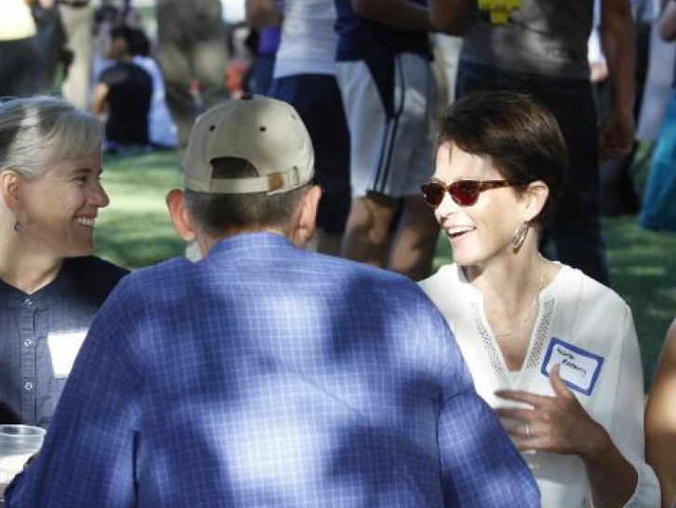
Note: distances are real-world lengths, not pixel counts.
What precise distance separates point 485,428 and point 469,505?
0.11 meters

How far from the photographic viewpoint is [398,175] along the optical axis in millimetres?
11460

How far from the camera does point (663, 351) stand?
6.29 meters

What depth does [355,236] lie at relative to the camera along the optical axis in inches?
468

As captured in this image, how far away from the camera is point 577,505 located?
607 centimetres

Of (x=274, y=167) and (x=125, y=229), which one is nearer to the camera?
(x=274, y=167)

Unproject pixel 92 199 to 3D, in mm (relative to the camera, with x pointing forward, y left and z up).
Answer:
(7185, 582, 130)

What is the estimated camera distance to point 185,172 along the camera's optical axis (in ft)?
15.4

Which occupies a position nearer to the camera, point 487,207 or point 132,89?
point 487,207

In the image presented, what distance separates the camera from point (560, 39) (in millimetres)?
10219

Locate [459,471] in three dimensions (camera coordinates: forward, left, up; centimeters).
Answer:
(441, -18, -32)

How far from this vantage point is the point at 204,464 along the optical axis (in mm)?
4205

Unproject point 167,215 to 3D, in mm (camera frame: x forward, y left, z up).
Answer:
(18145, 1020, 227)

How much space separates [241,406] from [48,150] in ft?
9.64

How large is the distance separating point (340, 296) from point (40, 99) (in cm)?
293

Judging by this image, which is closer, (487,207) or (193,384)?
(193,384)

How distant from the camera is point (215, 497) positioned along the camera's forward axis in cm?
419

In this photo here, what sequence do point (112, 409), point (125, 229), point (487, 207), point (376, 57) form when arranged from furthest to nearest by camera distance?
point (125, 229), point (376, 57), point (487, 207), point (112, 409)

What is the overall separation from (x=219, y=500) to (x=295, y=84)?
8.09 metres

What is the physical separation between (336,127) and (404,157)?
0.71 metres

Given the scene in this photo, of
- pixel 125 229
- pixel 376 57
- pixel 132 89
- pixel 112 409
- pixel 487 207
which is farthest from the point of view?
pixel 132 89

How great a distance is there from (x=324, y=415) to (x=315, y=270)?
0.25 metres

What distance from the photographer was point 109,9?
3327cm
